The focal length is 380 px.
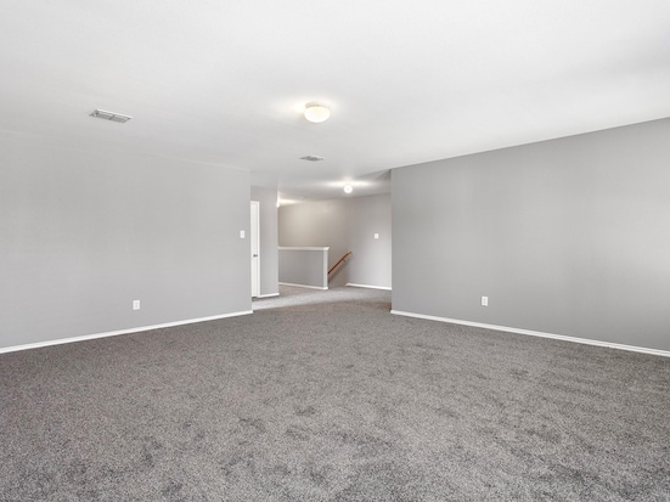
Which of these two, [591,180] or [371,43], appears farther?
[591,180]

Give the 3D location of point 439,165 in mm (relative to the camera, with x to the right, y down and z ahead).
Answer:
(1511, -1223, 5489)

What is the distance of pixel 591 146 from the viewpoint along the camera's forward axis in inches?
163

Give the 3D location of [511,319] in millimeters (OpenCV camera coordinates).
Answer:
(2238, 865, 4799)

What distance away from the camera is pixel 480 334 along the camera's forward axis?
461cm

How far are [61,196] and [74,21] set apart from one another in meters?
2.97

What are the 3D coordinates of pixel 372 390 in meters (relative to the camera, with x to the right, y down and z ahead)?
(0.29, 1.06, 2.90)

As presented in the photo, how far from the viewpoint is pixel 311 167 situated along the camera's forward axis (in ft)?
19.6

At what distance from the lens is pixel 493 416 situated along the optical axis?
2444 millimetres

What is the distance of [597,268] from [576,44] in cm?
267

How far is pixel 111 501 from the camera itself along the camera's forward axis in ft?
5.47

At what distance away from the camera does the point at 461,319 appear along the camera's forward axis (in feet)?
17.4

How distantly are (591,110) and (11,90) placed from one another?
192 inches

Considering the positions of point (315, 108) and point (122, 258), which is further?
point (122, 258)

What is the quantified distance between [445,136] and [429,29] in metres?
2.23

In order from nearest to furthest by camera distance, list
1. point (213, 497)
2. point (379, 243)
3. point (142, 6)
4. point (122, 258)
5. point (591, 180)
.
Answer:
1. point (213, 497)
2. point (142, 6)
3. point (591, 180)
4. point (122, 258)
5. point (379, 243)

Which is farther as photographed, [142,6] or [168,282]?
[168,282]

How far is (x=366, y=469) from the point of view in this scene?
1.87m

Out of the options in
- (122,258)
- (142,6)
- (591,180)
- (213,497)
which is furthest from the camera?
(122,258)

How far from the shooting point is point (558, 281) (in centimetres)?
440

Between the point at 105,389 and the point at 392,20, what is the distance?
10.7 ft

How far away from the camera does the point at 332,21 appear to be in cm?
212

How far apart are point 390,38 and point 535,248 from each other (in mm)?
3351
